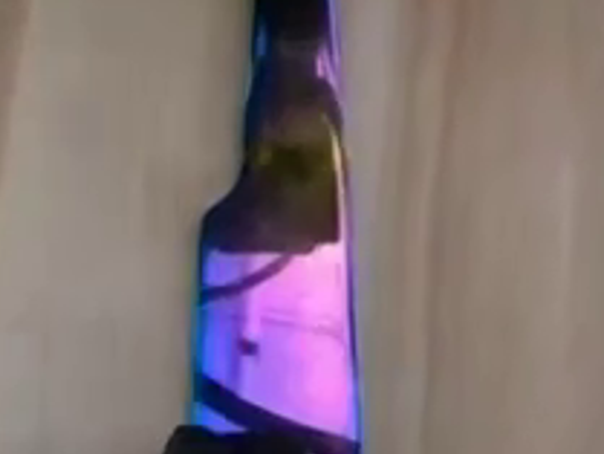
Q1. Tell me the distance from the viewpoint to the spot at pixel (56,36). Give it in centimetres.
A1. 12.5

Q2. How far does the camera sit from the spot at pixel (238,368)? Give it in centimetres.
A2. 11.0

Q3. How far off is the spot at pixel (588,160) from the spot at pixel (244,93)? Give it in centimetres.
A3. 4.7

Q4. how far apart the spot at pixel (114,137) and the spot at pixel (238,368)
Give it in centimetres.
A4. 3.5

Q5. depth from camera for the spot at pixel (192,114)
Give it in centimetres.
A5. 12.6

